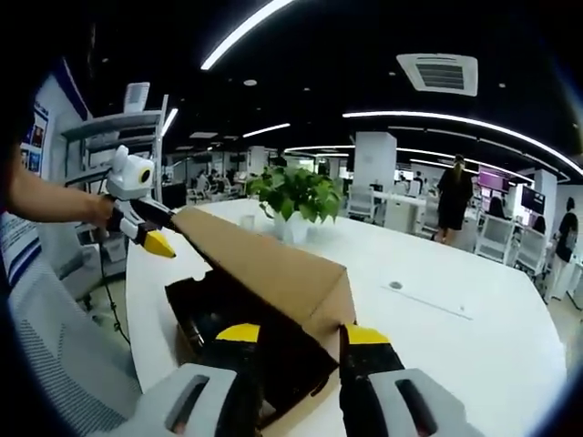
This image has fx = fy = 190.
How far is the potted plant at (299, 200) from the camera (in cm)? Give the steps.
Physical size ~ 24.7 cm
Edge pixels: (276, 167), (314, 222)
Apparent size = sqrt((314 - 276)**2 + (222 - 167)**2) = 67 px
Distance = focal length * physical size / apparent size = 190 * 24.7 / 67 = 70.0 cm
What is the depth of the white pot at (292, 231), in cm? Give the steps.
Physical size ~ 13.8 cm
Edge pixels: (275, 227), (309, 227)
Apparent size = 309 - 275 = 34 px
Distance = focal length * physical size / apparent size = 190 * 13.8 / 34 = 77.1 cm
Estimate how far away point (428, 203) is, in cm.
251.2
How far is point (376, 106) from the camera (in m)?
3.202
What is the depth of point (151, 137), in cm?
217.9
